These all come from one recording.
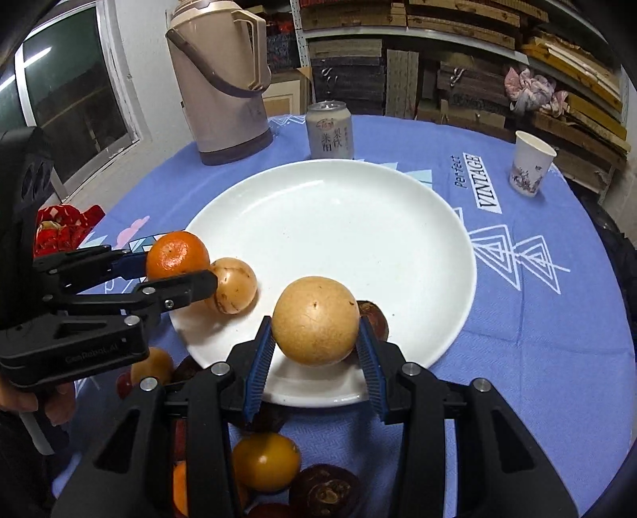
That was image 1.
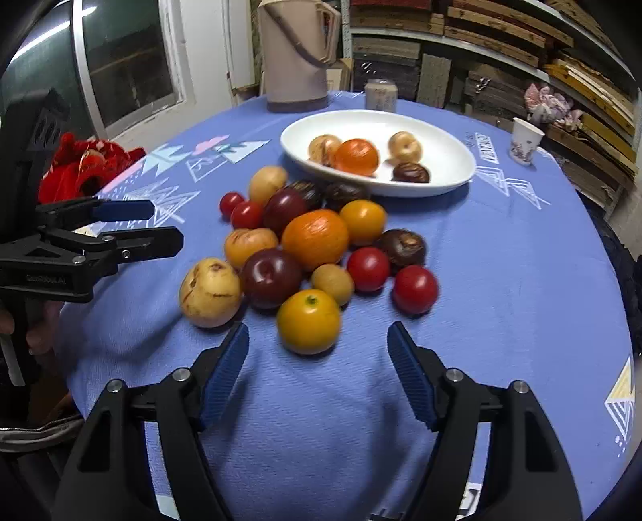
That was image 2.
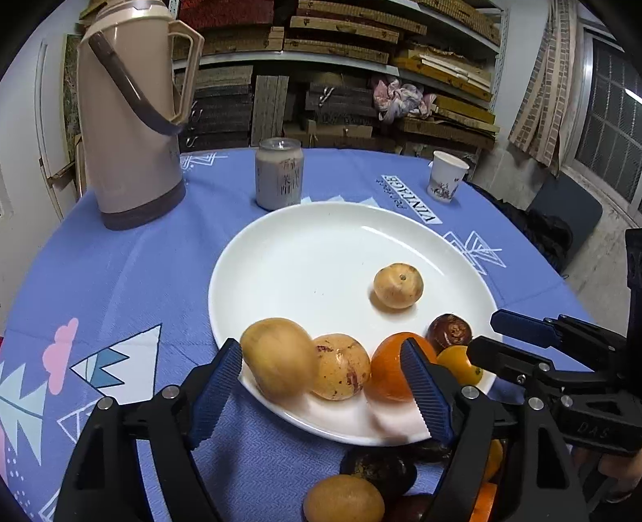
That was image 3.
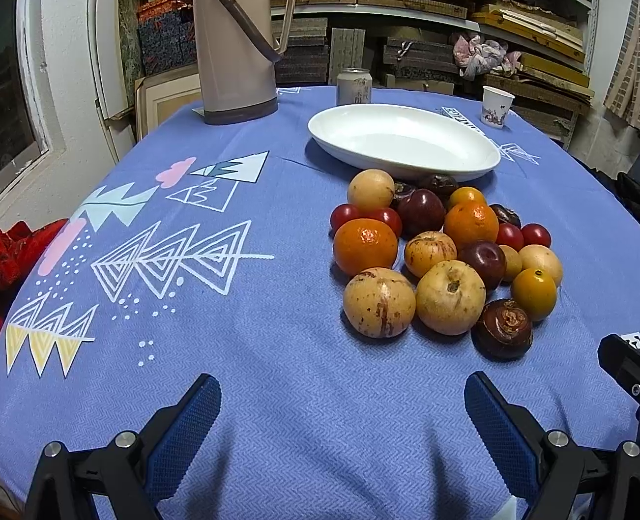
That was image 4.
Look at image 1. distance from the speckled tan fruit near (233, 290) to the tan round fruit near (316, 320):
83 millimeters
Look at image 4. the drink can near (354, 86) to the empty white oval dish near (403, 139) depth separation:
62 millimeters
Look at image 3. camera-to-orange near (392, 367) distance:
136 millimeters
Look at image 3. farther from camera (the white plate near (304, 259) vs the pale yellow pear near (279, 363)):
The white plate
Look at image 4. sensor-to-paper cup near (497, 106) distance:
497 millimeters
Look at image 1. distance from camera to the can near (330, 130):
290 millimeters
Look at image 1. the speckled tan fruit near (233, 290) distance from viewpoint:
161 millimeters
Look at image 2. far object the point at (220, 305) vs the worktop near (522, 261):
The worktop near (522, 261)
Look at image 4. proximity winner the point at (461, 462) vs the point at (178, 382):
The point at (461, 462)
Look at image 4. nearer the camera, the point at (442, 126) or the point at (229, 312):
The point at (229, 312)
